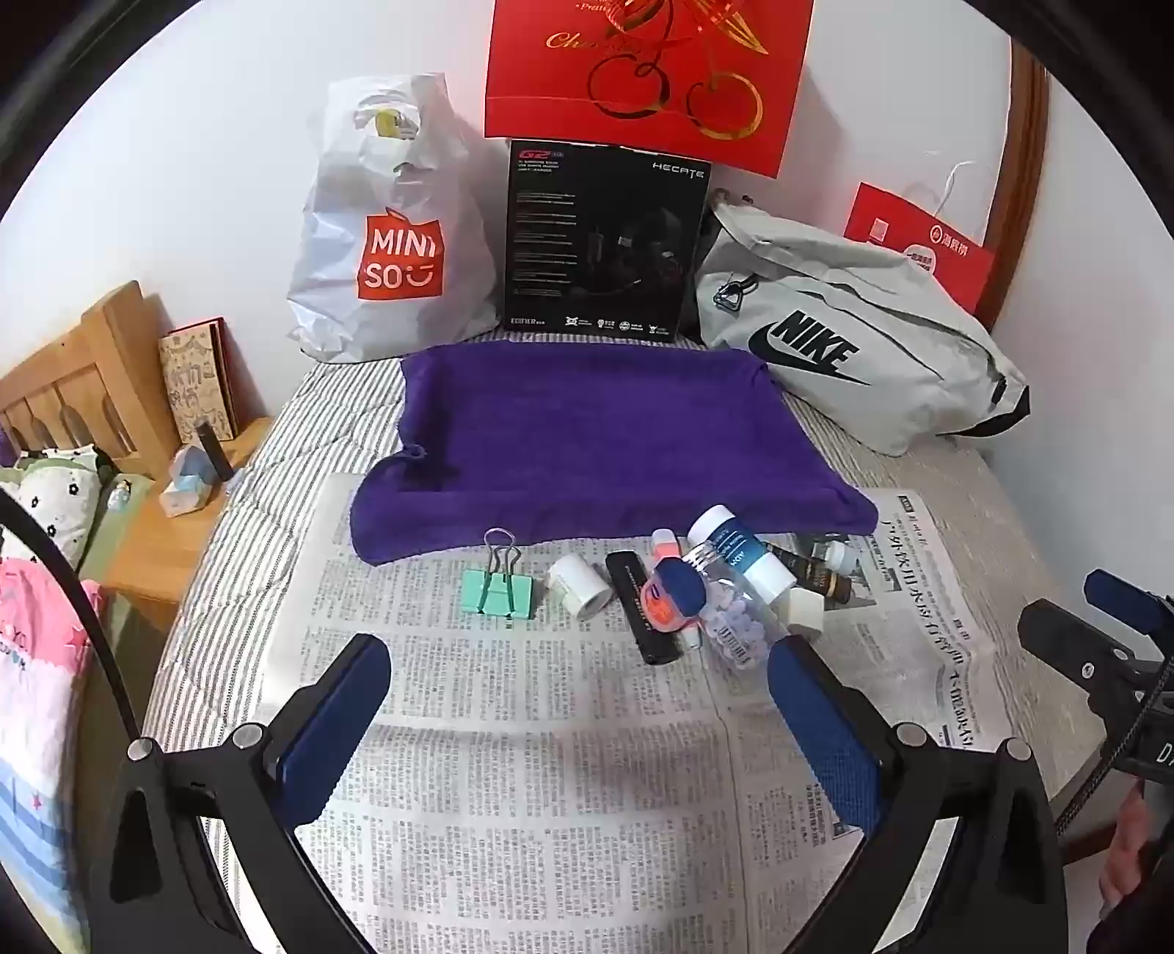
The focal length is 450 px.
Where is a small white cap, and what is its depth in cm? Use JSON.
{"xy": [719, 511], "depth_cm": 29.4}
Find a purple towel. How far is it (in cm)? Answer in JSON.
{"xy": [544, 442], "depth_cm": 37.1}
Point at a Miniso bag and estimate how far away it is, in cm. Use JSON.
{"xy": [393, 273], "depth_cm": 36.1}
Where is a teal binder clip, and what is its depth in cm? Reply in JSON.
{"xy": [495, 591], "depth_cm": 26.5}
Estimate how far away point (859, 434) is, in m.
0.43
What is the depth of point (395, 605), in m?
0.26
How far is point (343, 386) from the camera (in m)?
0.42
